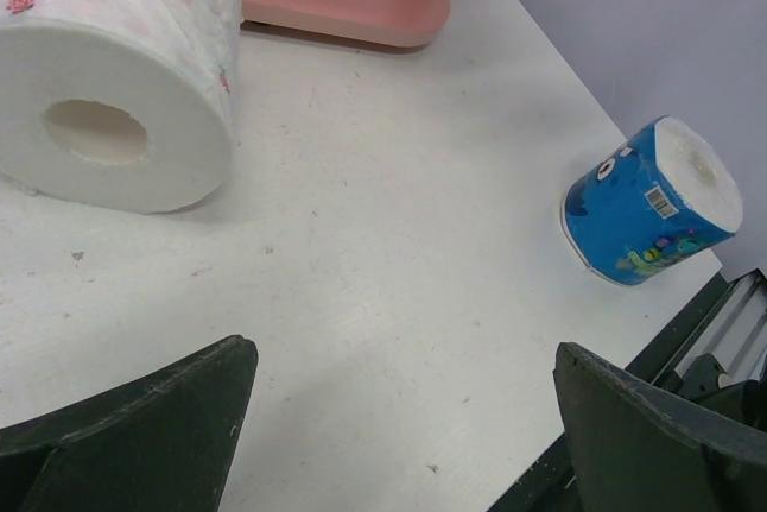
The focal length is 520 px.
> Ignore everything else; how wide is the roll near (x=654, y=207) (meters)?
0.135 meters, roughly.
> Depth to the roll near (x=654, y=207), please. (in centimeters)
Depth: 38.4 centimeters.
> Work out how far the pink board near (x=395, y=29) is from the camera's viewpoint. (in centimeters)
The pink board near (x=395, y=29) sits about 42.0 centimeters away.
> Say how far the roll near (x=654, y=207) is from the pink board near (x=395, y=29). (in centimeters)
25.1 centimeters
